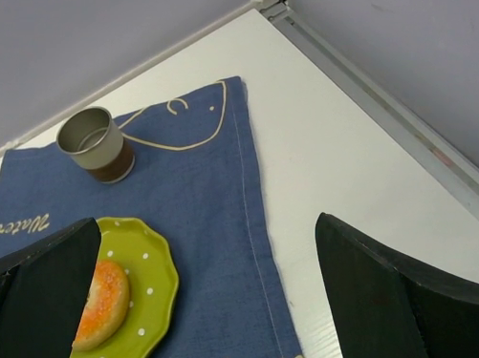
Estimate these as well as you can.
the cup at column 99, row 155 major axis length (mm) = 104
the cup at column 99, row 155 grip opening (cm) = 7.0
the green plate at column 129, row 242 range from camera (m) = 0.453
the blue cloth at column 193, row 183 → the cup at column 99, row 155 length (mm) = 123
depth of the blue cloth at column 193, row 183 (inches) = 18.7
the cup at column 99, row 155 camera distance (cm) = 47.3
